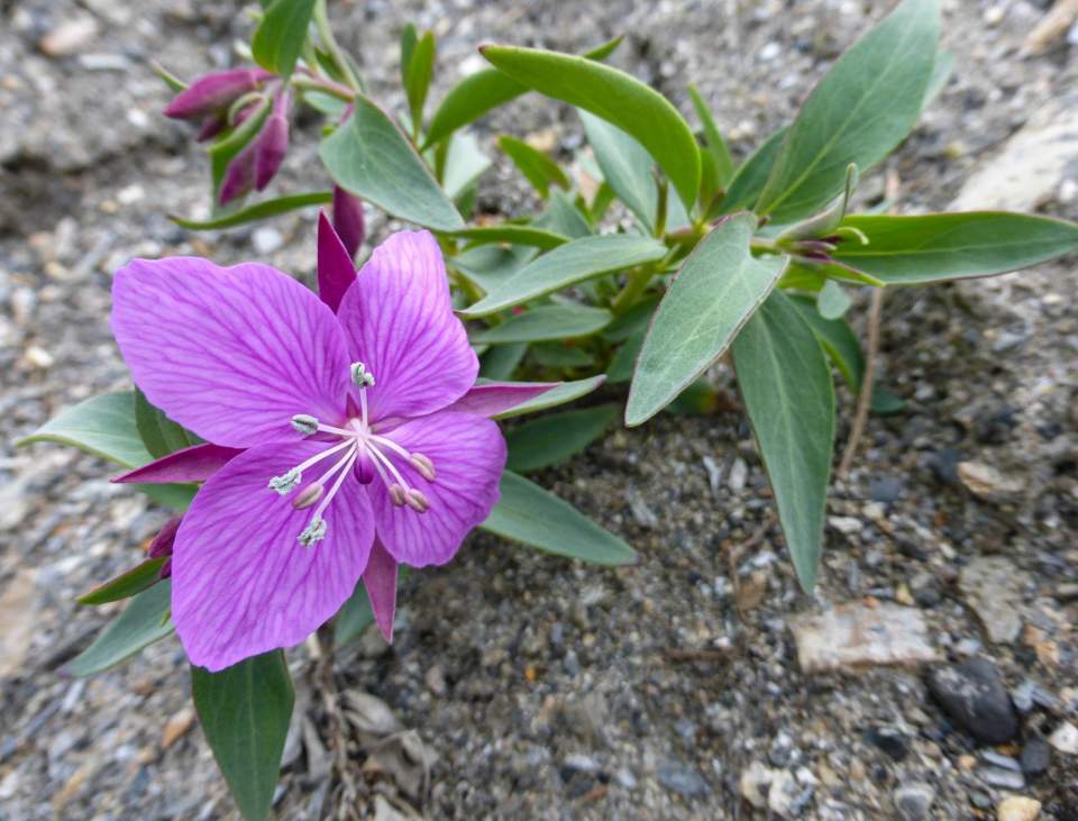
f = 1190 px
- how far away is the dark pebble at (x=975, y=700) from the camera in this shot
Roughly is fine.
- 153 mm
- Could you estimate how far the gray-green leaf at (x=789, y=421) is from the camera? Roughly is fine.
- 152 mm
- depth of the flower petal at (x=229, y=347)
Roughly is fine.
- 125 mm
